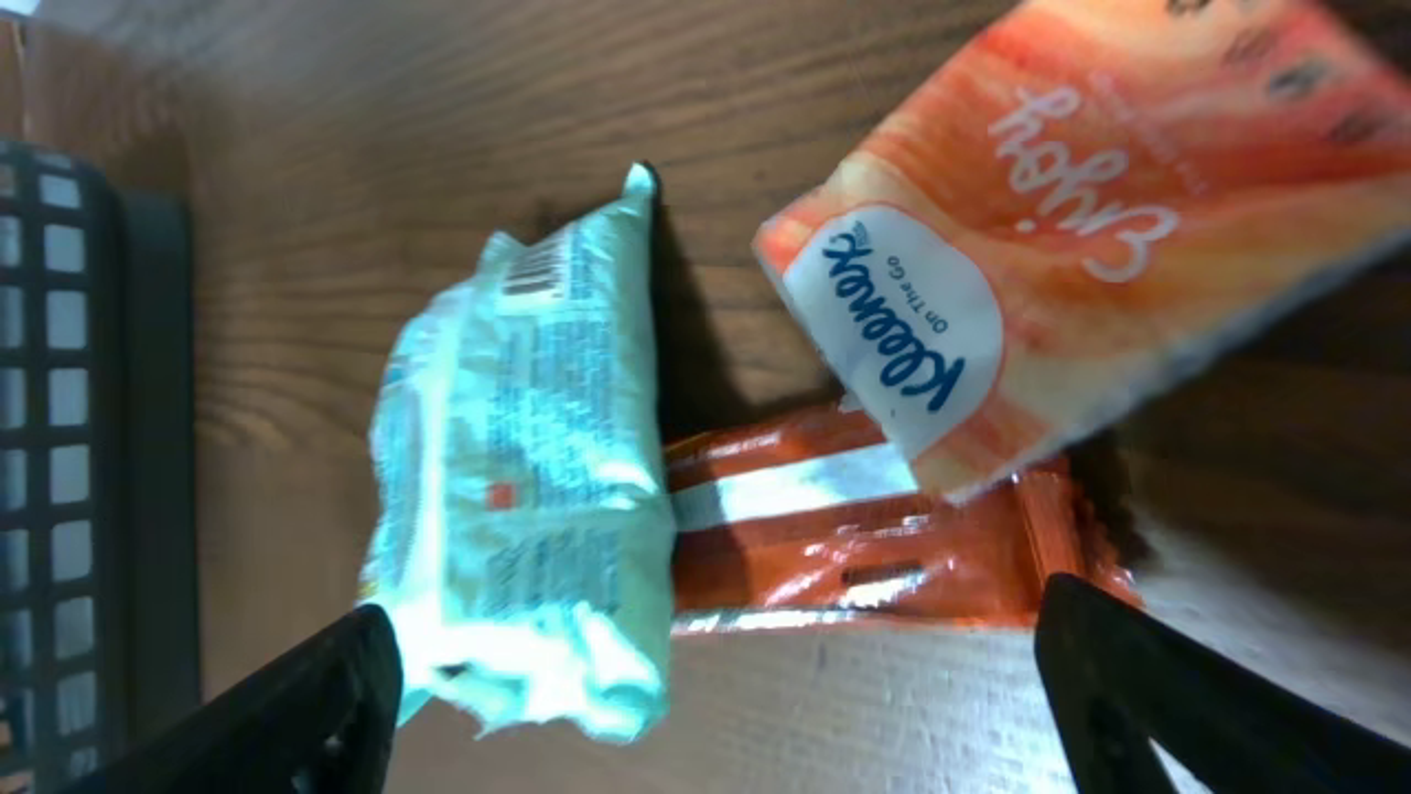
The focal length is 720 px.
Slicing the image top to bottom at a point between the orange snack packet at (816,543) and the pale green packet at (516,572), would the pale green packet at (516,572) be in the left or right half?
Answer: left
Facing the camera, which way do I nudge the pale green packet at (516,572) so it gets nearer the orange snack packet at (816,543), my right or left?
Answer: left
